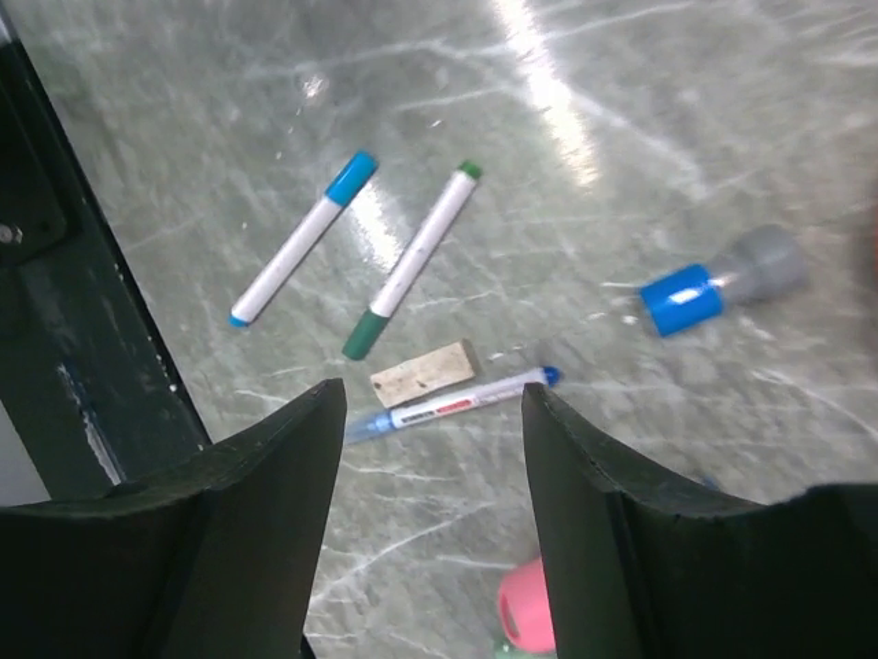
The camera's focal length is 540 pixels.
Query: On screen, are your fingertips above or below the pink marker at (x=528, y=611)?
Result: above
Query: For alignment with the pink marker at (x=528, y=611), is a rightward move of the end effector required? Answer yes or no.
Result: yes
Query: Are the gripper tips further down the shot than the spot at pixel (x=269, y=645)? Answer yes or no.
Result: no
